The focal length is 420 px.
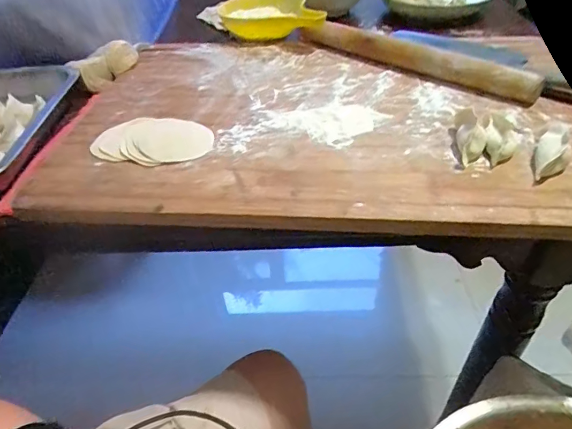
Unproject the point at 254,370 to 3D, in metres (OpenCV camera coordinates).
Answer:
(-0.044, 0.214, 0.578)

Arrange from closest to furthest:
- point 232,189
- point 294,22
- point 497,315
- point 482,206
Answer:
point 482,206 → point 232,189 → point 497,315 → point 294,22

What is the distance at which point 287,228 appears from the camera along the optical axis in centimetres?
36.8

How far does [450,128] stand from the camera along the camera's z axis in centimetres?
43.9

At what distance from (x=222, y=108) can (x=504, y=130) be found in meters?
0.310

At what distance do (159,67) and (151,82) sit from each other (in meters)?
0.048

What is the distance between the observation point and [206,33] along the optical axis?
29.88 inches

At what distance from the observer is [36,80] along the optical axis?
0.606m

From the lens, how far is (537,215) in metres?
0.346

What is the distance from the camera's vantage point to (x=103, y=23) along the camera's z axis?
2.072 ft

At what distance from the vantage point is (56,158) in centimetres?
45.4

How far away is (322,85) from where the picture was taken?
536 mm

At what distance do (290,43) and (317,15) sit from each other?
0.251 ft

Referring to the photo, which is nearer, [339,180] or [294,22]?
[339,180]

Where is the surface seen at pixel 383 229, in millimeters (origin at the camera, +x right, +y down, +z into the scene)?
(83, 13, 357)

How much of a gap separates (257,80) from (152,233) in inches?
9.96

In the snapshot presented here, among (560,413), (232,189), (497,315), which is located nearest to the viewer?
(232,189)

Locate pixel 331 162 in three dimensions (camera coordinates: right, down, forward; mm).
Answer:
(45, -50, 412)

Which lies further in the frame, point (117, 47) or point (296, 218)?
point (117, 47)

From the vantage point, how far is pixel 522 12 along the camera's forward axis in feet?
2.309

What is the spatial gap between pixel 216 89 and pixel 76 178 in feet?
0.709

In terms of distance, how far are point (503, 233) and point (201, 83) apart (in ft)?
1.331

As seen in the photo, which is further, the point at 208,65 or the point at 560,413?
the point at 208,65
